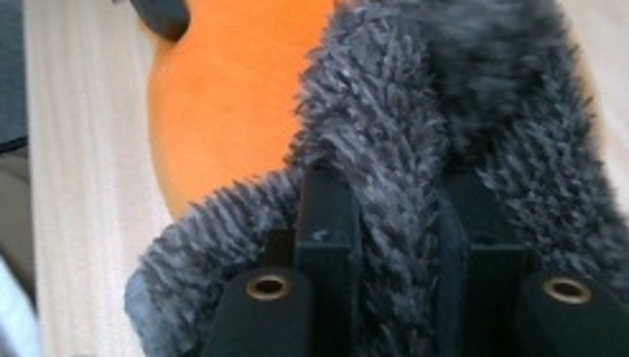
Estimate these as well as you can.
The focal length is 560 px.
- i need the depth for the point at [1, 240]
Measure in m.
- About 0.310 m from the camera.
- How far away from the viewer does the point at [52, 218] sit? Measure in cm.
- I'd estimate 22.5 cm.
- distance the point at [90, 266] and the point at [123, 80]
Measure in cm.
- Looks like 9.0 cm.
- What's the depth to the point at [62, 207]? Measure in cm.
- Estimated at 22.7 cm.
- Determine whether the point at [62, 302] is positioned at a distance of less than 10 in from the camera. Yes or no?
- Yes
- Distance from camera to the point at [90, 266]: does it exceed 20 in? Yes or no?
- No
